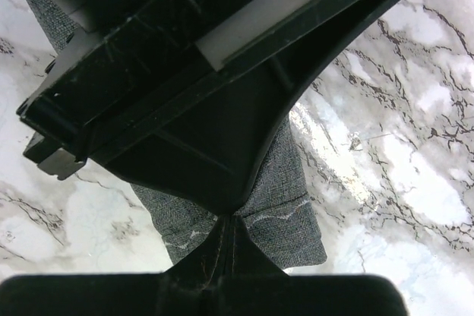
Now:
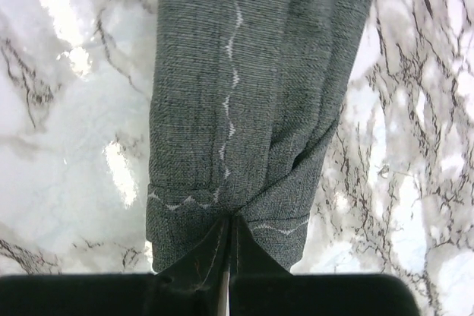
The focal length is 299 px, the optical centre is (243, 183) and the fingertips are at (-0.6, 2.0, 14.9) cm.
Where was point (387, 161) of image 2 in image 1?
[352, 134]
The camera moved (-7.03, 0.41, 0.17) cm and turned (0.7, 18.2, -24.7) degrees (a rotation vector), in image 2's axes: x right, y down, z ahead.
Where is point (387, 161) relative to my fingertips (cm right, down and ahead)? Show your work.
Same point in image 1: (352, 134)
Lens distortion: small
Corrected for the turn = (352, 134) rotated by (-0.7, -18.2, 24.7) degrees = (264, 168)
Disparity in x = 264 - 387 = -123 px
Pixels from centre = 264 - 243 = 21 px
Depth = (focal length * move right - pixels from centre * move ahead) / disparity = (299 * (-7.03) - 21 * 0.17) / (-123) = (-2101.97 - 3.57) / (-123) = -2105.54 / (-123) = 17.1 cm
Right of the camera = (x - centre x) * depth / focal length = (387 - 243) * 17.1 / 299 = 8.2 cm
Down from the camera = (y - centre y) * depth / focal length = (161 - 183) * 17.1 / 299 = -1.3 cm
Offset = (right, down, depth) - fingertips = (8.2, -1.3, 17.1) - (-0.6, 2.0, 14.9) = (8.8, -3.3, 2.2) cm
Between the fingers? no
